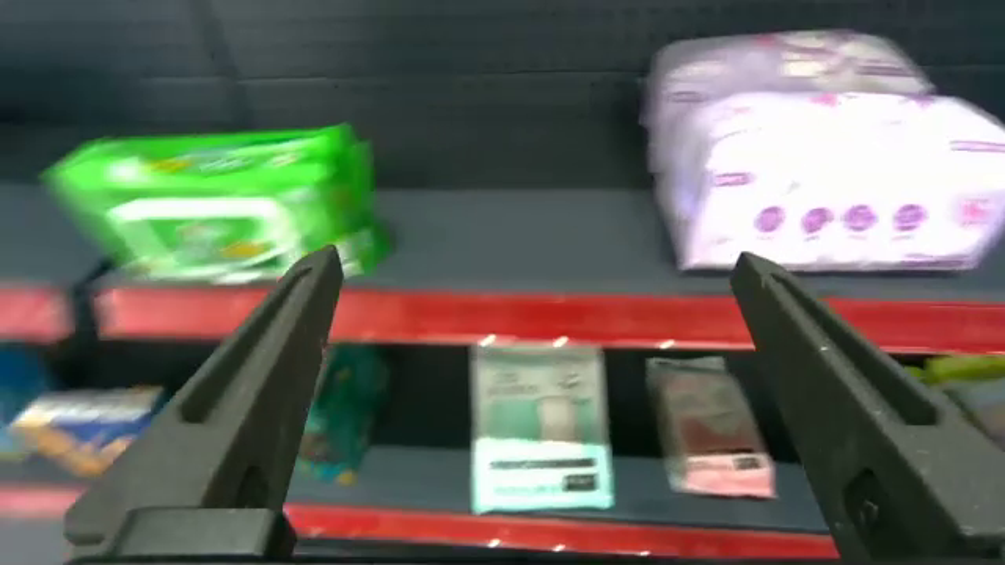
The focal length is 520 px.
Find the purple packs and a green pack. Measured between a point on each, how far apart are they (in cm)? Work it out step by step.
Purple packs: at (831, 157), depth ≈ 33.3 cm
Green pack: at (220, 198), depth ≈ 33.5 cm
Offset in the image plane ≈ 40.1 cm
Depth offset = 33.5 - 33.3 = 0.2 cm
Total distance = √(offset in the image plane² + depth offset²) = √(40.1² + 0.2²) = 40.1 cm
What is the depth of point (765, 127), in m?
0.333
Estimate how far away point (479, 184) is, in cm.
49.3
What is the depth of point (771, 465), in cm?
65.2
